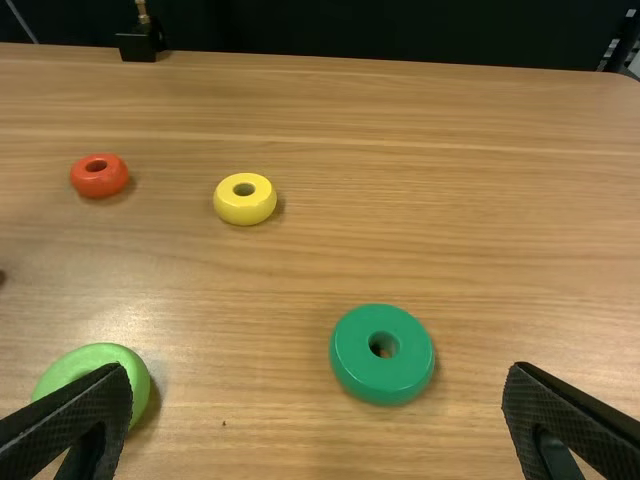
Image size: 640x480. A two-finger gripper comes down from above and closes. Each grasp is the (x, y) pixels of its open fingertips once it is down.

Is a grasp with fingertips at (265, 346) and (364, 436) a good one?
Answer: No

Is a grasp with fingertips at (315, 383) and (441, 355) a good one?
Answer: Yes

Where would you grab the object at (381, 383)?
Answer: [[314, 336], [448, 386]]

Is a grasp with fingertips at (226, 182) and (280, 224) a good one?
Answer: Yes

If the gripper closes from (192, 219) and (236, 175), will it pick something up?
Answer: No

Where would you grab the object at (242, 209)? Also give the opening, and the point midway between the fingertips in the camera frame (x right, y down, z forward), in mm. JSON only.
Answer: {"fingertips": [[202, 209], [289, 201]], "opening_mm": 69, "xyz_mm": [-53, -29, 310]}

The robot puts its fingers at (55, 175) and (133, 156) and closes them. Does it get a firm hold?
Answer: No

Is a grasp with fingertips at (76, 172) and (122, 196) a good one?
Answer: Yes

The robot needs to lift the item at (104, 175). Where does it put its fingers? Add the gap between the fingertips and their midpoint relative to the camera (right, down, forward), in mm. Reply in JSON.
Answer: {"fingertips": [[61, 194], [141, 170]], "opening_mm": 65, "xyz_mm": [-177, -50, 325]}

